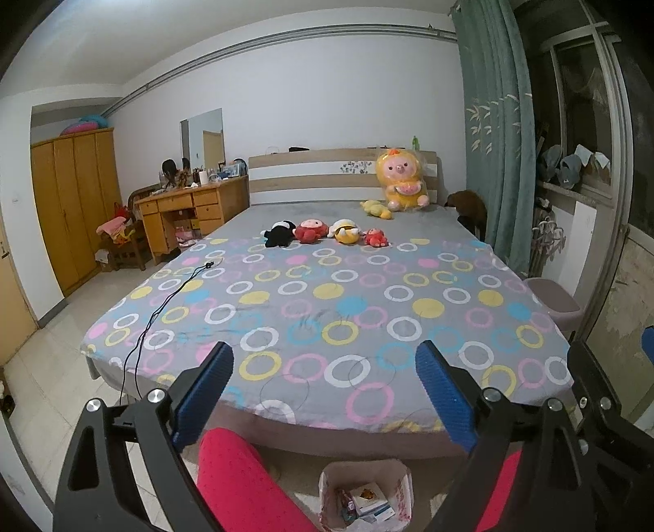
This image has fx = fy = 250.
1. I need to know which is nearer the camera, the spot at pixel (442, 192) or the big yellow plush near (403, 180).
Closer: the big yellow plush near (403, 180)
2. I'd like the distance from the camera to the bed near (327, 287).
0.92 m from the camera.
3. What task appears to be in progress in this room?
Possibly tidying the bedroom
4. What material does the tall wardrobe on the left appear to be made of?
The wardrobe appears to be made of wood.
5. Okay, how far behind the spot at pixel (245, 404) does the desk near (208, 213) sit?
by 1.54 m
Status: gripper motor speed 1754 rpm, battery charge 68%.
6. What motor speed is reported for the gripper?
The reported gripper motor speed is 1754 rpm.
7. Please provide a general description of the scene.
The photo shows a bedroom with a large bed covered by a grey sheet patterned with colourful rings, with several plush toys resting near the headboard. A wooden desk and a tall wardrobe stand to the left, while a green curtain hangs beside a window on the right. Two dark gripper arms are visible in the foreground, with a small waste bin between them.
